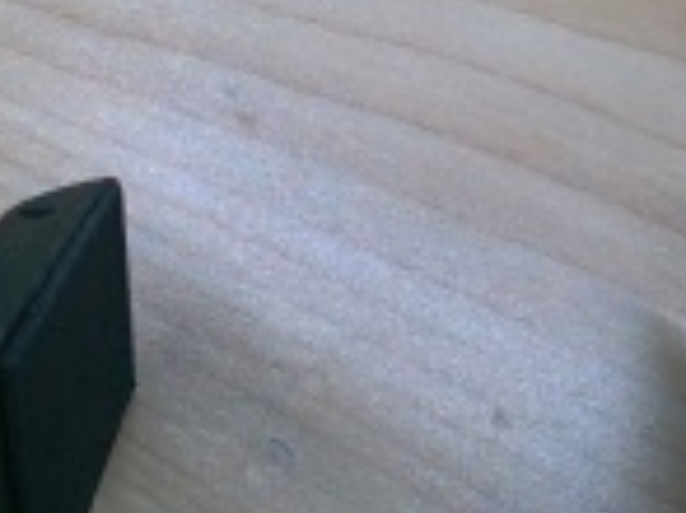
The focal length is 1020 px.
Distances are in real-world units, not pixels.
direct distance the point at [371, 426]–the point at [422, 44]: 5.1 cm
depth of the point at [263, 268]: 11.4 cm
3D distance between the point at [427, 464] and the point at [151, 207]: 4.3 cm
